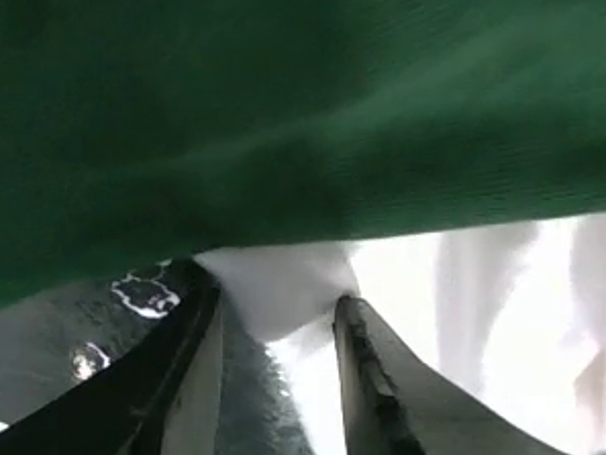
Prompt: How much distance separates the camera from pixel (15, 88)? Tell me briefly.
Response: Depth: 9.0 cm.

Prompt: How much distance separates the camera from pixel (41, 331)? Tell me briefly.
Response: Depth: 15.0 cm.

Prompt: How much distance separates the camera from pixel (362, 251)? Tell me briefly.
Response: Depth: 14.2 cm.

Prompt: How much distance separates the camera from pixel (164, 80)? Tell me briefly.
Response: Depth: 9.2 cm.

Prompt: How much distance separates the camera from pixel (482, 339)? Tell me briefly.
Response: Depth: 15.2 cm.

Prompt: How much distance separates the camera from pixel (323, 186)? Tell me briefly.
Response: Depth: 10.5 cm.

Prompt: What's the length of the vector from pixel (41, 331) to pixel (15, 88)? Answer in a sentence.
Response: That's roughly 7.2 cm.

